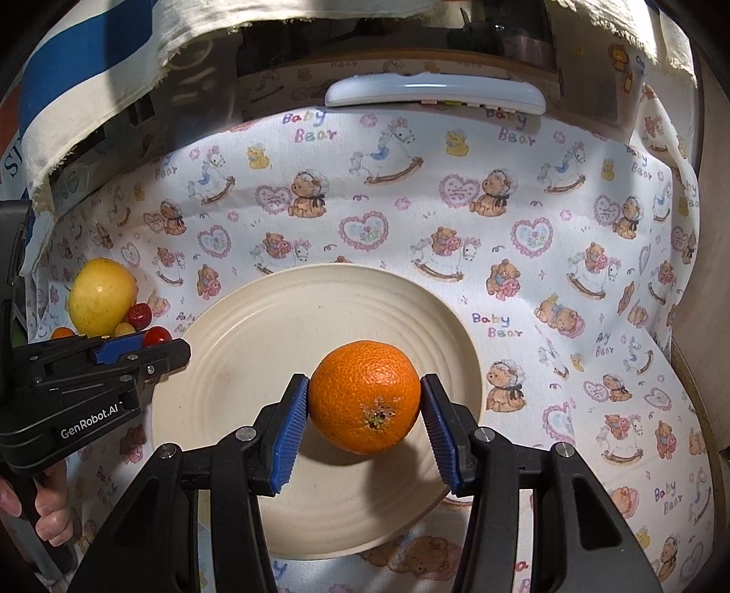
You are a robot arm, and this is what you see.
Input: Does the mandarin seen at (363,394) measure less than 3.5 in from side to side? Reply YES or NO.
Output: YES
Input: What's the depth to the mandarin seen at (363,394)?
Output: About 3.9 in
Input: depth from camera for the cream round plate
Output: About 4.3 in
